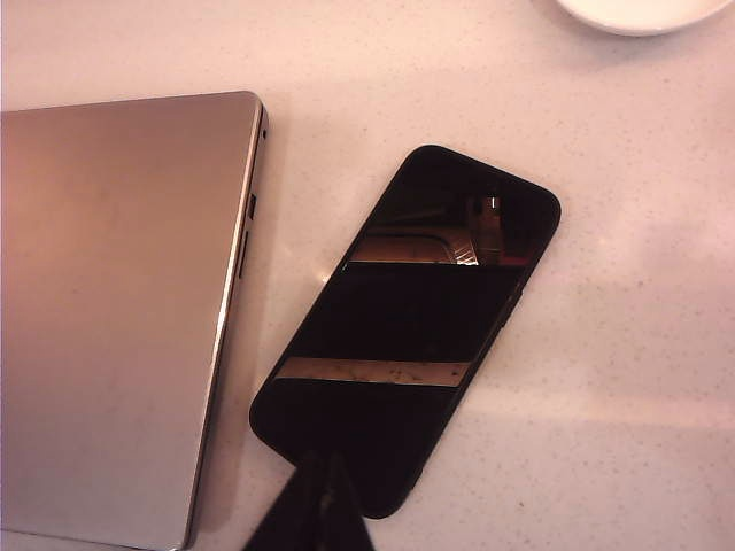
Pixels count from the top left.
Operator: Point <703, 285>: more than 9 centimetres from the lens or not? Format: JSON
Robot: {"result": true}
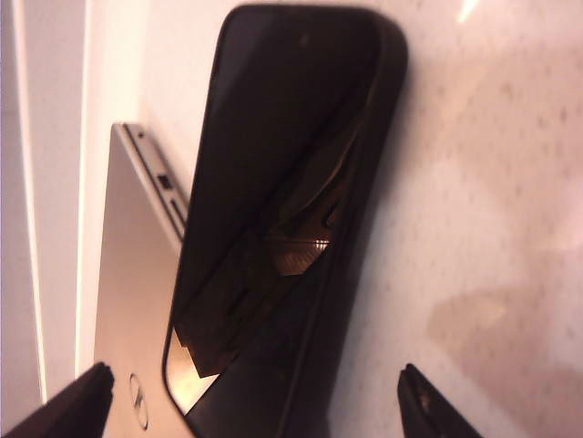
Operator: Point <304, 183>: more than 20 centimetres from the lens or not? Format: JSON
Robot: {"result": false}
